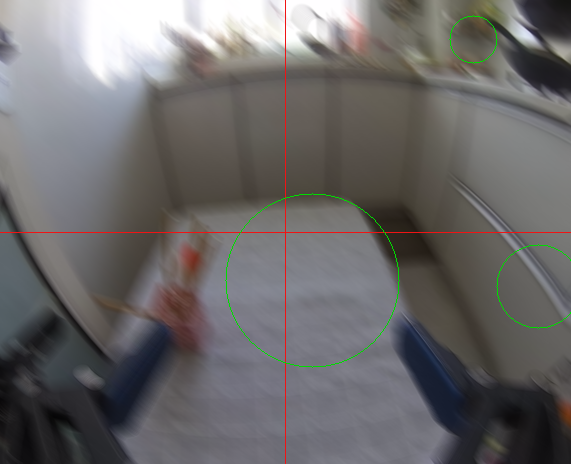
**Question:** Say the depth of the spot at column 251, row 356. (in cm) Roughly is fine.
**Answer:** 42 centimetres

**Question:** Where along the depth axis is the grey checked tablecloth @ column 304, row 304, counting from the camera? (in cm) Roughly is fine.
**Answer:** 51 centimetres

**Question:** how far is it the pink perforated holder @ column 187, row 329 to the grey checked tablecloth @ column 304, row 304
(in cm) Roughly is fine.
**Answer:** 23 centimetres

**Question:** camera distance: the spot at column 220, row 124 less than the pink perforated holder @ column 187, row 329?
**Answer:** no

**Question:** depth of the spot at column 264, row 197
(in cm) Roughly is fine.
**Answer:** 124 centimetres

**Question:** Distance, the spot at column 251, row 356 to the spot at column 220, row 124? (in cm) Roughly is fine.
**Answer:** 95 centimetres

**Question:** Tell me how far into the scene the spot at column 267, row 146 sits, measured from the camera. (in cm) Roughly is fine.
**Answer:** 110 centimetres

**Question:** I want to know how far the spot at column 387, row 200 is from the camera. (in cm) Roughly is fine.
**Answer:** 125 centimetres

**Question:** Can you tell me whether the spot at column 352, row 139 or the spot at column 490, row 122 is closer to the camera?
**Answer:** the spot at column 490, row 122

